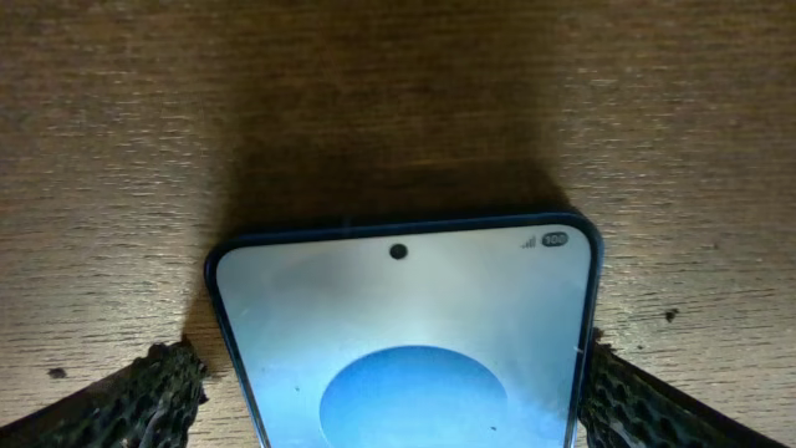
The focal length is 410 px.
Hand cam up/down from the gripper's centerline for the phone	Up
